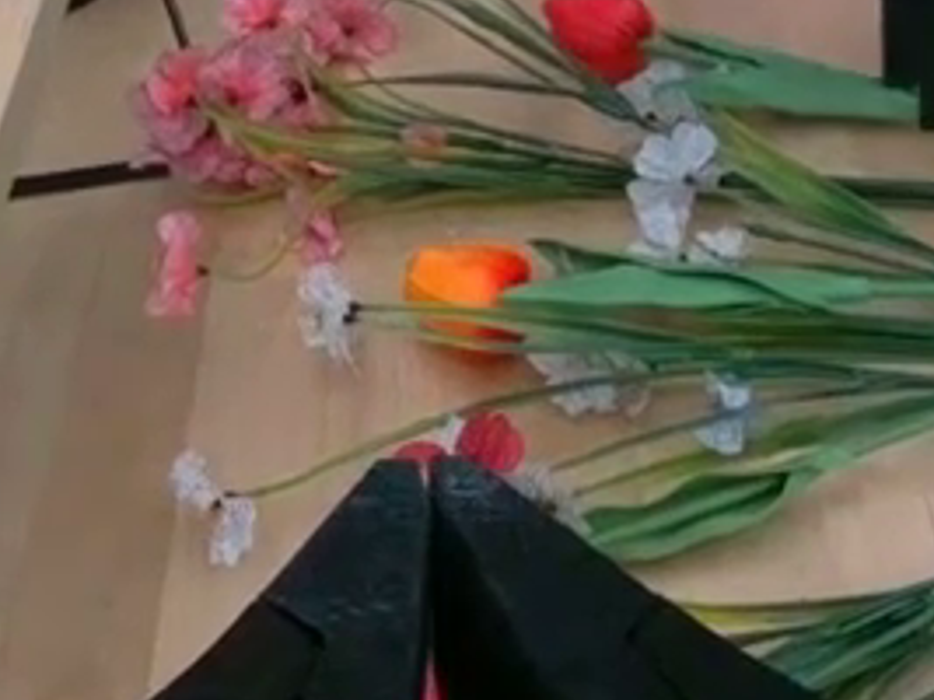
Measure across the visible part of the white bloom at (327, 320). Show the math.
Actual span ≈ 3.0 cm
Endpoints: (327, 264), (327, 355)
Apparent span = 355 - 264 = 91 px
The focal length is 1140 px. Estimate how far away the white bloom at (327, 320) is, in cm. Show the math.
Distance = focal length × actual span / apparent span = 1140 × 3.0 / 91 = 37.6 cm
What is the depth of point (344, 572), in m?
0.081
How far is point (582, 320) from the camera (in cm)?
33.6
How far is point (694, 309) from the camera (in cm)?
34.1
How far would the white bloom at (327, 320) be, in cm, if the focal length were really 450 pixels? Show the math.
Distance = focal length × actual span / apparent span = 450 × 3.0 / 91 = 14.8 cm
